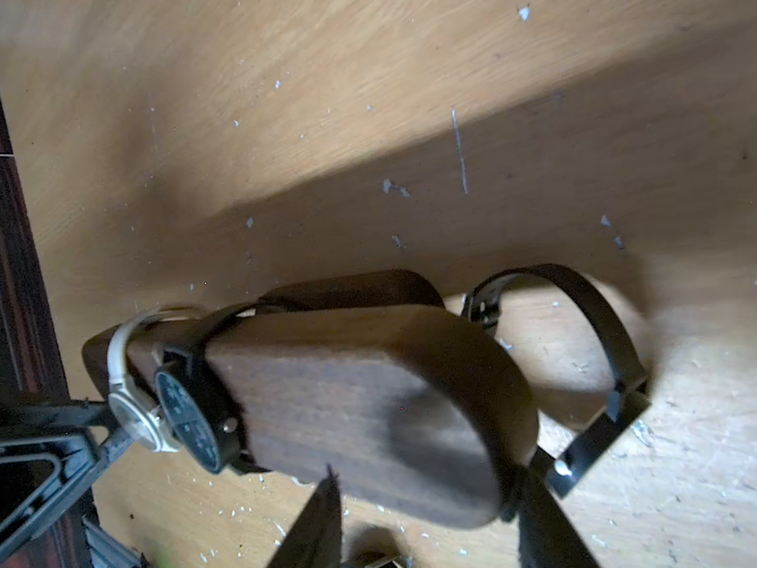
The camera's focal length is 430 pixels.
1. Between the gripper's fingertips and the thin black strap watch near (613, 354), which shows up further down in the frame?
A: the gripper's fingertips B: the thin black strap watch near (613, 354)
A
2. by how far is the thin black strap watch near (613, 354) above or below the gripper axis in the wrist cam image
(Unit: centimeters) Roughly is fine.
1 cm up.
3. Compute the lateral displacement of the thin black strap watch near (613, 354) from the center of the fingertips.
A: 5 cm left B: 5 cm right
B
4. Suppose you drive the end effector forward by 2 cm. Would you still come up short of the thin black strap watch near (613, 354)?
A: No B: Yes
B
